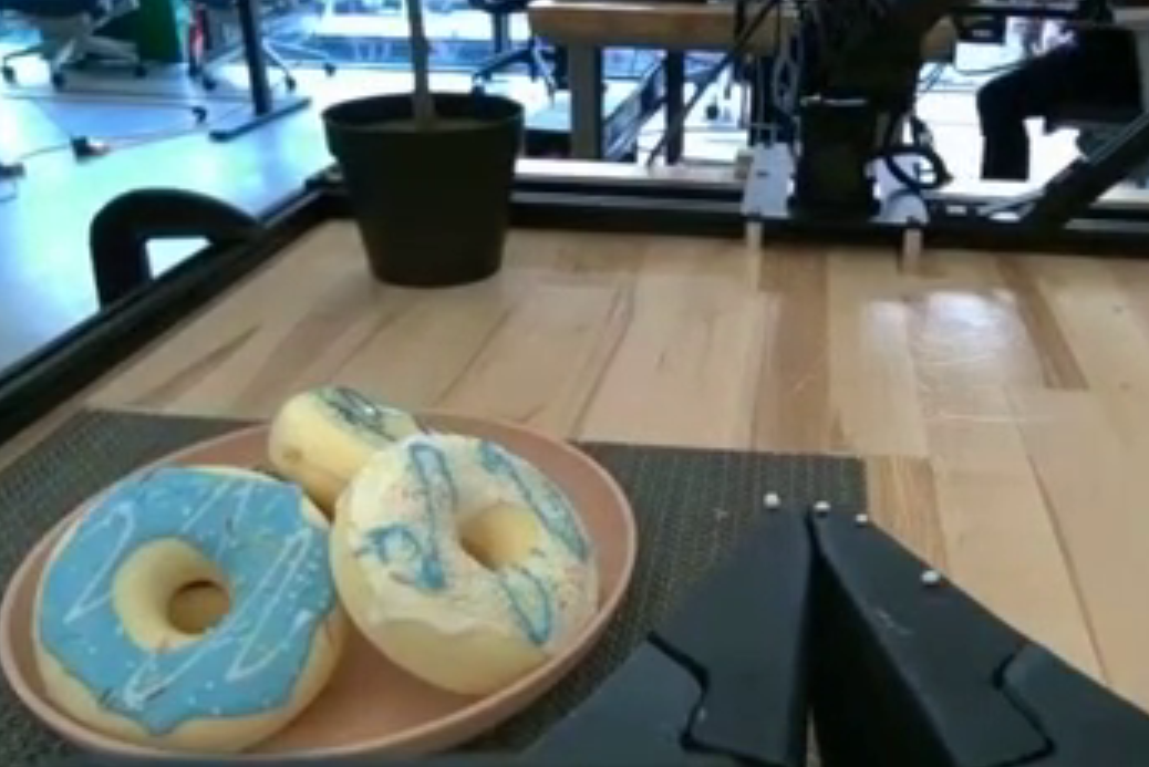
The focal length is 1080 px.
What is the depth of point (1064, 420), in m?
0.503
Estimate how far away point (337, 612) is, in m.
0.299
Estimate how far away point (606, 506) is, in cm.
39.1
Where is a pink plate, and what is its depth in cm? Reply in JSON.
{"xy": [380, 712], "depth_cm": 31.1}
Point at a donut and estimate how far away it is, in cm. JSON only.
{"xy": [187, 605], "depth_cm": 30.1}
